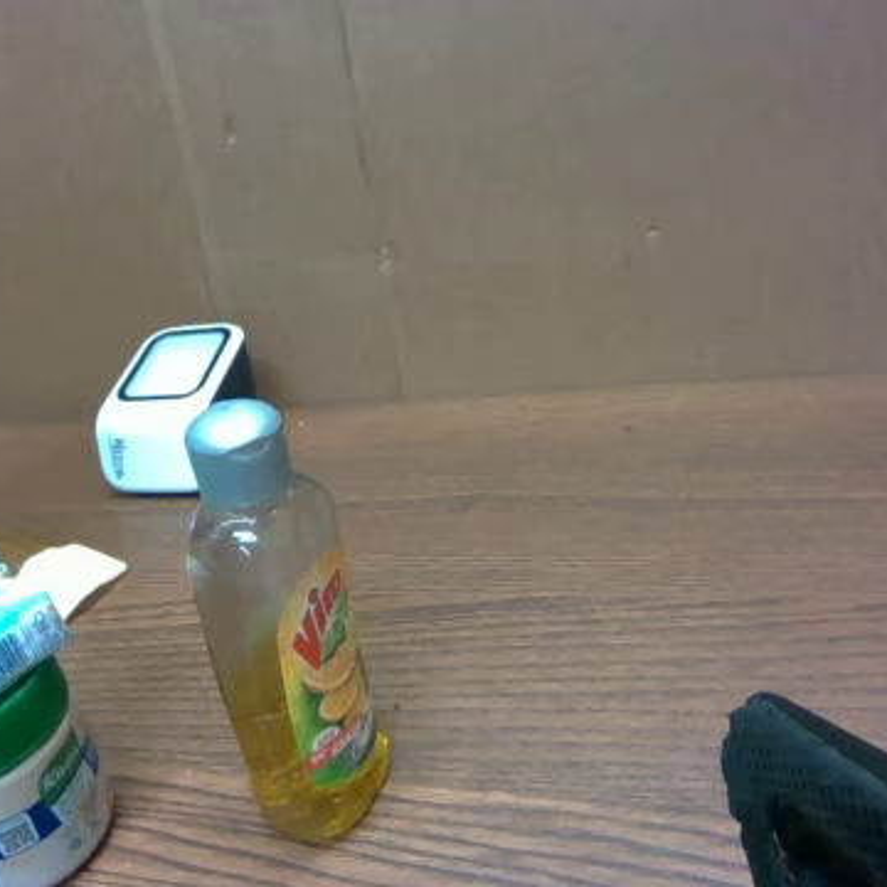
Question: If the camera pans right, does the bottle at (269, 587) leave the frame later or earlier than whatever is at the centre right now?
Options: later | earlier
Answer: earlier

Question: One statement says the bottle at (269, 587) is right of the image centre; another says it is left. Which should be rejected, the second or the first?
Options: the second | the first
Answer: the first

